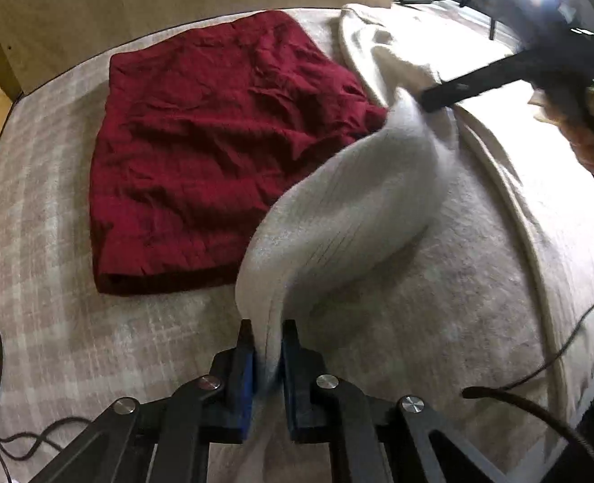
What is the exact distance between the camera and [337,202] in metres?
0.142

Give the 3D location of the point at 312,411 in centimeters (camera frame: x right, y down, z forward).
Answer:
(0.6, 4.9, 7.0)

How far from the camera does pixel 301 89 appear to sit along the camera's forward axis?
214 millimetres

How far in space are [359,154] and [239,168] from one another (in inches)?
3.41

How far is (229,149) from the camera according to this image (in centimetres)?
19.0

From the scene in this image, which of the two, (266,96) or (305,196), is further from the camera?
(266,96)

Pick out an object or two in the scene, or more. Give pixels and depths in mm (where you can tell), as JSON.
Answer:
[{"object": "white sweater", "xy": [346, 202], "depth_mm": 144}, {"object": "red cloth", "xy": [201, 152], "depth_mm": 191}, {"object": "checked blanket", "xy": [48, 229]}]

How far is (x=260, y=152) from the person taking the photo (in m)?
0.194

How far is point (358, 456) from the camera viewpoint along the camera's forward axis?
48mm

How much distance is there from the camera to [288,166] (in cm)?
19.4

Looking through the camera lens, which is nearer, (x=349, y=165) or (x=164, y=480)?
(x=164, y=480)

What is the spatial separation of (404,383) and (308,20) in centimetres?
41.9

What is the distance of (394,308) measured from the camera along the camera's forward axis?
0.575ft

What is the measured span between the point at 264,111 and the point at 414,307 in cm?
18.6

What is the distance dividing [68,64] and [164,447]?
0.505 metres

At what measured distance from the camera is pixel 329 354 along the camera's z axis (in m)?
0.162

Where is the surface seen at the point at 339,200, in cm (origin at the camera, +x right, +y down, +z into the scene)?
(2.2, -2.1, 14.2)

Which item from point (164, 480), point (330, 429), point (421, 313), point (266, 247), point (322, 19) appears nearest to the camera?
point (164, 480)
